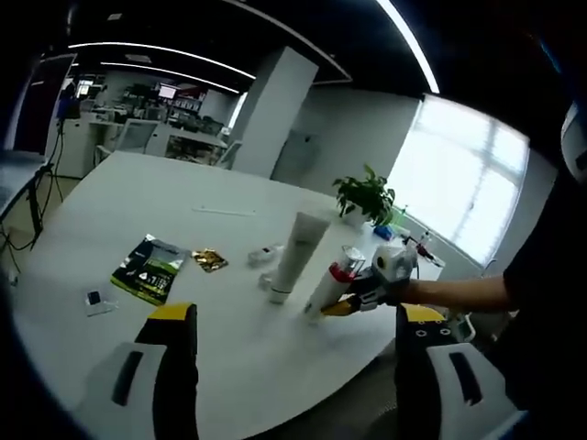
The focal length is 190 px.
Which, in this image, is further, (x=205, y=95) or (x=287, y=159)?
(x=205, y=95)

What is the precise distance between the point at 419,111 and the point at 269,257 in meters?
2.98

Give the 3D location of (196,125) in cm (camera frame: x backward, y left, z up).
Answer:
(-258.2, 163.1, 154.4)

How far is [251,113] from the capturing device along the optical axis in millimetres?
2576

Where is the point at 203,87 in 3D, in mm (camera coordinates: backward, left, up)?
(-4312, 2813, 3971)

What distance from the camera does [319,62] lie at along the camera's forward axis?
8.851 ft

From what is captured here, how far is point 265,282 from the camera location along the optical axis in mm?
375

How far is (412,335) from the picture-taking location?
0.07 meters

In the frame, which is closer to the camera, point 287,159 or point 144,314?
point 144,314

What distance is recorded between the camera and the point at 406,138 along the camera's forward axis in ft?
7.38

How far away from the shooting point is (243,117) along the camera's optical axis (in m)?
2.75

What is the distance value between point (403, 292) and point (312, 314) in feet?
0.61

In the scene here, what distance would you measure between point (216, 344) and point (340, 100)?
388.4 cm

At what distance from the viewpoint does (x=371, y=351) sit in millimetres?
309

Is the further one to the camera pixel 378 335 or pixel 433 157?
pixel 433 157

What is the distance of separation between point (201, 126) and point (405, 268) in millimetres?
3519

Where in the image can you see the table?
[110,202]

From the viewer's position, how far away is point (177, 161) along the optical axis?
35.43 inches
